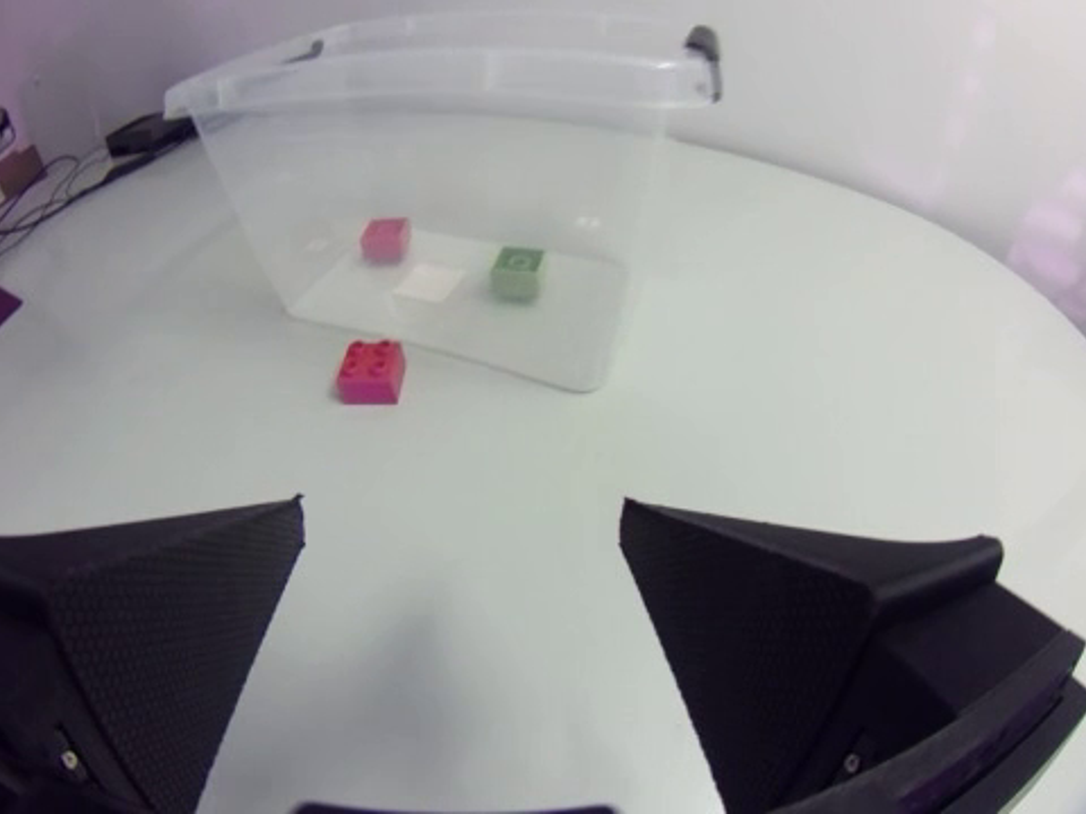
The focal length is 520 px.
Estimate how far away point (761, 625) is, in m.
0.062
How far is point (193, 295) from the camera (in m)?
0.396
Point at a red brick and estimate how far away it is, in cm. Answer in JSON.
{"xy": [369, 371], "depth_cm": 27.9}
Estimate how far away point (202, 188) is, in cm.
59.3
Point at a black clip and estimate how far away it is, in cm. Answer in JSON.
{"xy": [702, 41], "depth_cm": 16.7}
